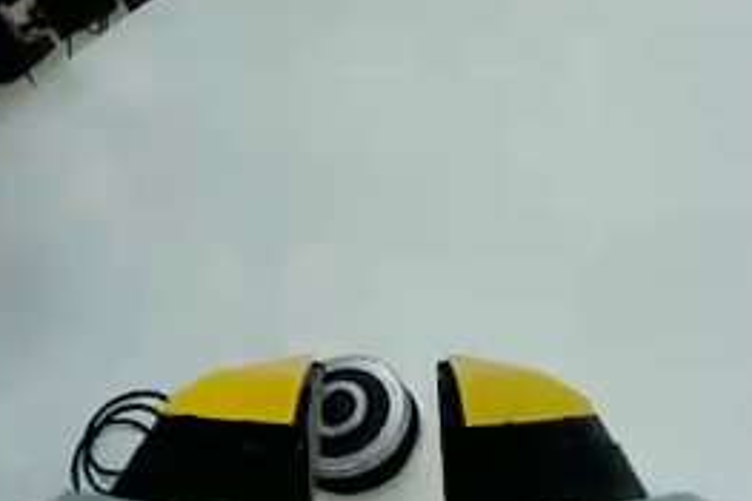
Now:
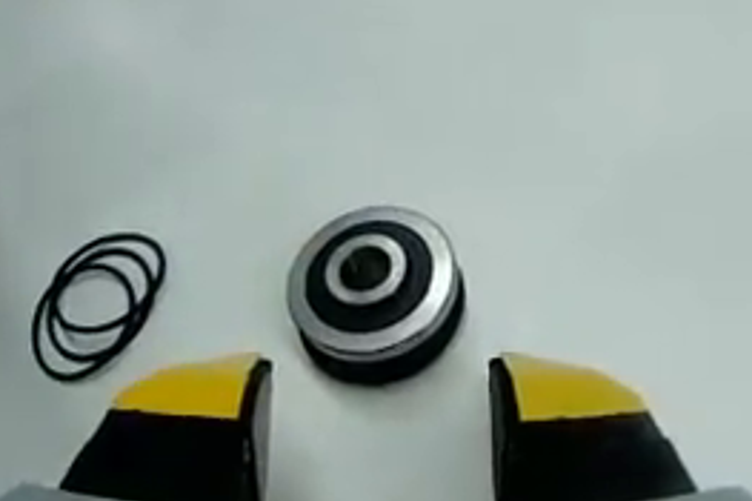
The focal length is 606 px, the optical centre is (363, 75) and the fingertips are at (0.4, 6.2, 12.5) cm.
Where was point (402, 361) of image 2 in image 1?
[371, 474]
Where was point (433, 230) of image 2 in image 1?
[388, 373]
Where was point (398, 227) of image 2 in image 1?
[362, 373]
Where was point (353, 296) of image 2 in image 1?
[328, 429]
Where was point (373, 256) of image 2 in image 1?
[342, 397]
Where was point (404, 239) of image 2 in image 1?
[366, 382]
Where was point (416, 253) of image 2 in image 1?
[375, 393]
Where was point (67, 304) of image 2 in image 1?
[99, 452]
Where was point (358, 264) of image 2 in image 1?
[331, 404]
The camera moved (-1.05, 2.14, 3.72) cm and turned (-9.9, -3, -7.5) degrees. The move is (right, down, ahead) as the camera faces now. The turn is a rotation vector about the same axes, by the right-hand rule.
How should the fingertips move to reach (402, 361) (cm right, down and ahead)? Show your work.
Same point in image 1: (371, 474)
Lens distortion: too large to triangulate
Depth ≈ 12.6 cm
Right of the camera ≈ 0.9 cm
Down from the camera ≈ 6.5 cm
From the fingertips = (right, down, depth) - fingertips = (0.9, 6.5, 12.6) - (0.4, 6.2, 12.5) = (0.5, 0.3, 0.1) cm
Would the fingertips close on that exact spot? yes
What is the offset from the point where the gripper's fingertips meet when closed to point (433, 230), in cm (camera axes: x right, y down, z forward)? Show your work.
Same point in image 1: (388, 373)
Lens distortion: too large to triangulate
Depth ≈ 14.1 cm
Right of the camera = (x - centre x) · depth / focal length = (433 - 363) · 14.1 / 606 = 1.6 cm
Down from the camera = (y - centre y) · depth / focal length = (230 - 75) · 14.1 / 606 = 3.6 cm
From the fingertips = (right, down, depth) - fingertips = (1.6, 3.6, 14.1) - (0.4, 6.2, 12.5) = (1.2, -2.6, 1.6) cm
Would the fingertips close on that exact spot? no
